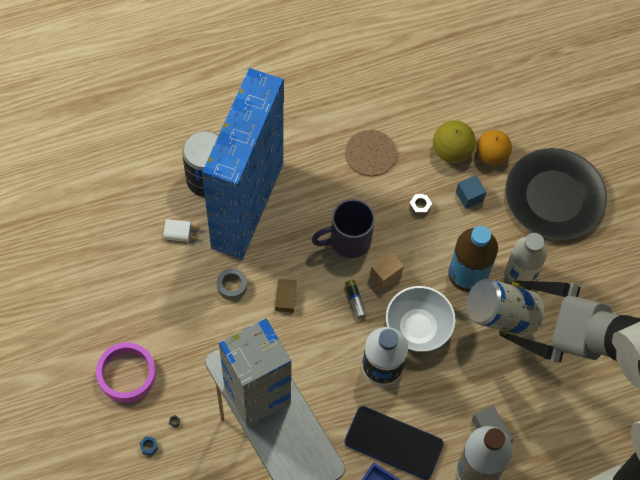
Q1. distance the phone seen at x=394, y=442 and pixel x=269, y=98
No need to be exact.
A1. 58 centimeters

Q2. Please tell me the depth of the can seen at x=505, y=307 as seen from the camera. No need to be exact.
A2. 206 centimeters

Q3. From where this photo was taken, how far away is the nut seen at x=420, y=210? No need to be exact.
A3. 225 centimeters

Q4. The bottle seen at x=472, y=258 — depth? No need to be exact.
A4. 211 centimeters

